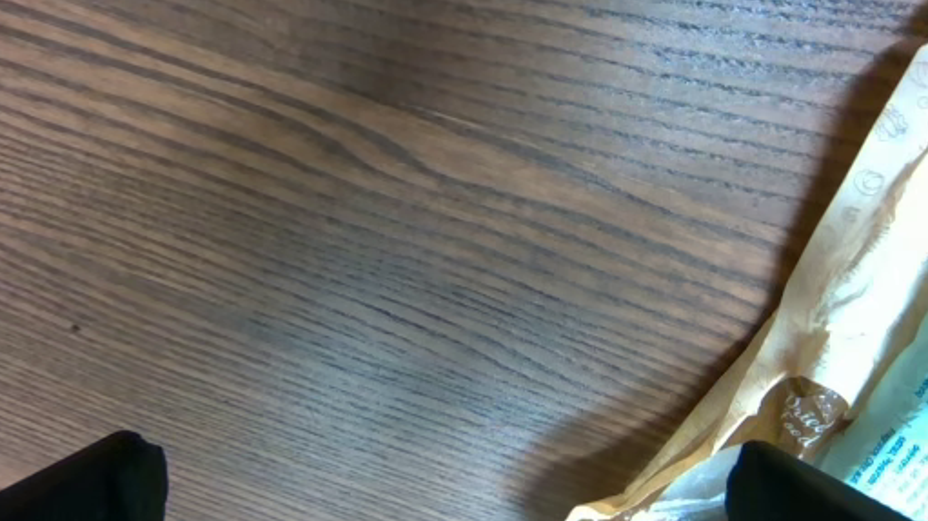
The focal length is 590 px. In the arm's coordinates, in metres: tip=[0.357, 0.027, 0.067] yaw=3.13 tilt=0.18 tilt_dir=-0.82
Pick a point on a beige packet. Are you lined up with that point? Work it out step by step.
Beige packet: pixel (923, 204)
Spot straight below the gripper: (470, 297)
Gap right in the picture ≈ 0.099 m
Gap up in the picture ≈ 0.035 m
Picture right, in the arm's axes = (cos(yaw), sin(yaw)) = (cos(3.13), sin(3.13)) = (-1.000, 0.012)
Picture up, in the arm's axes = (-sin(yaw), cos(yaw)) = (-0.012, -1.000)
Move = gap right × picture right + gap up × picture up = 0.099 × (-1.000, 0.012) + 0.035 × (-0.012, -1.000) = (-0.099, -0.034) m
New position = tip + move = (0.357, 0.027) + (-0.099, -0.034) = (0.258, -0.007) m
Distance to move = √((-0.099)² + (-0.034)²) = 0.105 m
Lined up (within 0.02 m)? 0.105 ≥ 0.02, so no
